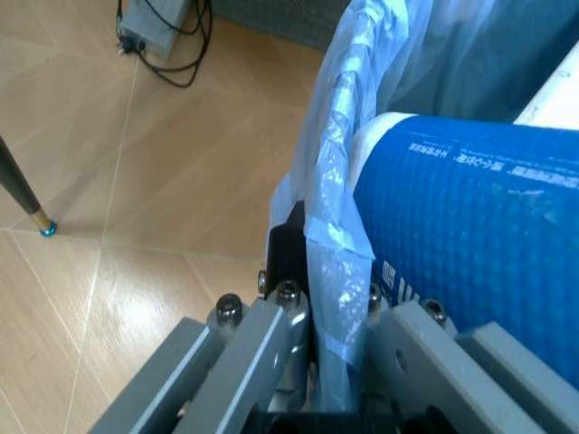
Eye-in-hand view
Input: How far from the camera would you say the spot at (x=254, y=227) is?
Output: 880 mm
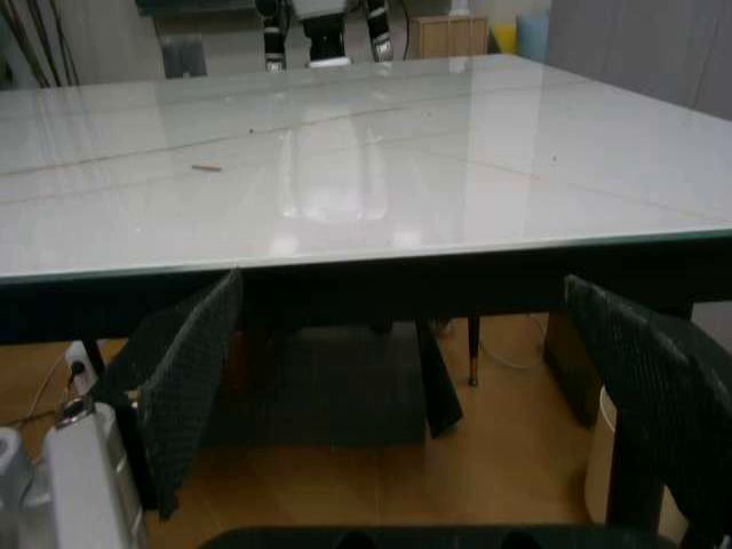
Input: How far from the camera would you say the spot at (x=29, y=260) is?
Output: 246 mm
